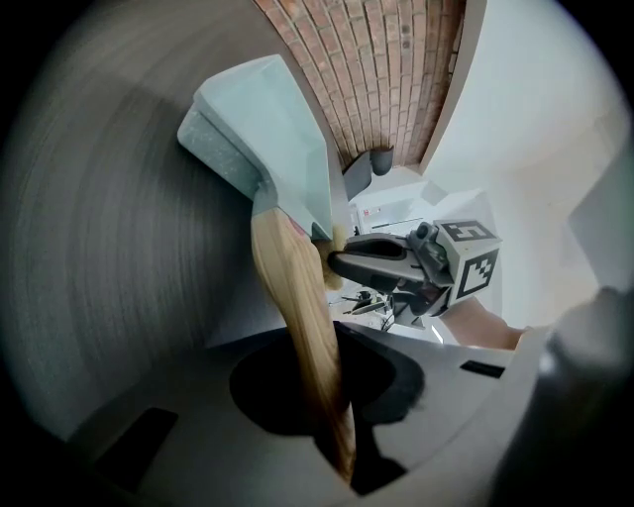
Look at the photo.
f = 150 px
The direct distance between the wooden handle near [296, 307] and pixel [259, 234] works out to 4 centimeters.
Measured point to point, pixel [324, 332] and pixel [341, 113] are 93 centimeters apart.
The picture puts pixel [341, 113] at a depth of 61 centimeters.
The wooden handle near [296, 307] is at a depth of 7 centimeters.
